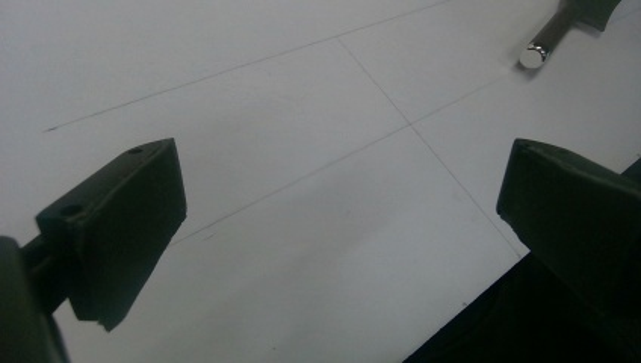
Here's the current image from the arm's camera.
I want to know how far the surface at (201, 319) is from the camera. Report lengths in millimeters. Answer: Along the camera's viewing axis, the surface at (201, 319) is 150 mm out.
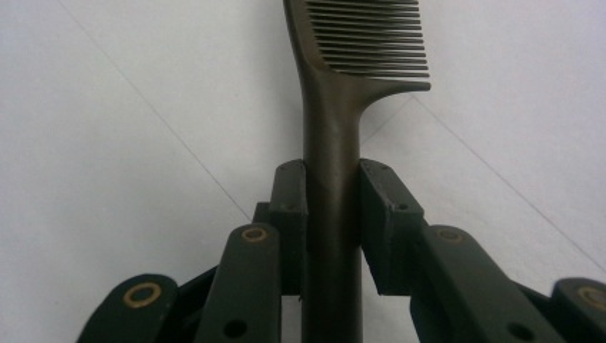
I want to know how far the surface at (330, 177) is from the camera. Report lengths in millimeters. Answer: Along the camera's viewing axis, the surface at (330, 177) is 89 mm out.
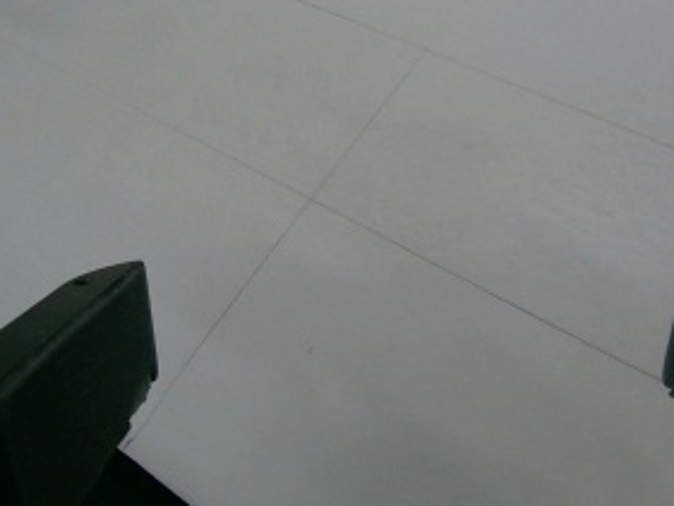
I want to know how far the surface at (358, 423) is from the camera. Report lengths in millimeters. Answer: Along the camera's viewing axis, the surface at (358, 423) is 168 mm out.
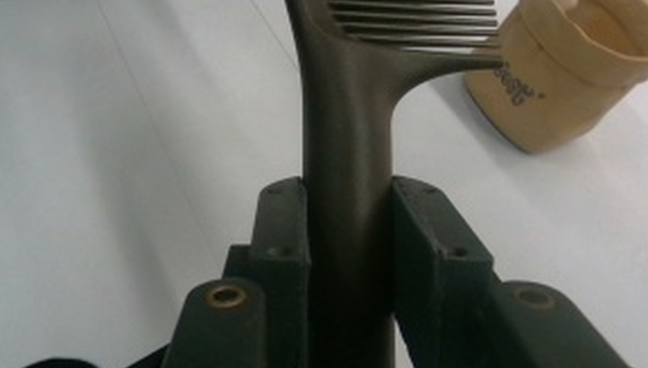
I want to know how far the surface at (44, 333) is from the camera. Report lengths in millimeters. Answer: Along the camera's viewing axis, the surface at (44, 333) is 181 mm out.
